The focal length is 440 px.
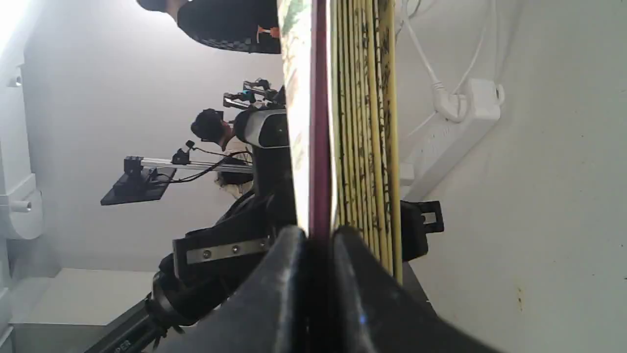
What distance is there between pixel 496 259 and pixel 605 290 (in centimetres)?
14.9

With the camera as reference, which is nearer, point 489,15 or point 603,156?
point 603,156

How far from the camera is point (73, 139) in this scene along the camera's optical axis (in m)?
3.593

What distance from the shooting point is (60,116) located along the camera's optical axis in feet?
11.570

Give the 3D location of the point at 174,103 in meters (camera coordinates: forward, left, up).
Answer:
(3.475, 1.116, 0.364)

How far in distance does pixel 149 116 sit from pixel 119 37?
24.91 inches

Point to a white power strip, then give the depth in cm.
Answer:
[450, 132], 54.9 cm

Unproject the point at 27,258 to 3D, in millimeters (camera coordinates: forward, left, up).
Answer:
(4082, 2673, -1016)

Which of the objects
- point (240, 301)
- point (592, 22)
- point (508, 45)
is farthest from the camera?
point (508, 45)

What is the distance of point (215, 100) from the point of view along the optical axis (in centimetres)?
345.8

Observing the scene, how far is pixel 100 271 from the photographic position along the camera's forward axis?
4.195m

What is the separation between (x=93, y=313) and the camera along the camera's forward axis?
3.867 meters

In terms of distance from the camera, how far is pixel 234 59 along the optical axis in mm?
3352

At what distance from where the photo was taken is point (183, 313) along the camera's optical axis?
0.358 metres

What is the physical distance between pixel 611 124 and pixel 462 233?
0.837ft

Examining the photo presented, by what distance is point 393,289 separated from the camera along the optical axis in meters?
0.080

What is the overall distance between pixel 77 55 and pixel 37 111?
0.591 meters

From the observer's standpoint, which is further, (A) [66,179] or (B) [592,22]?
(A) [66,179]
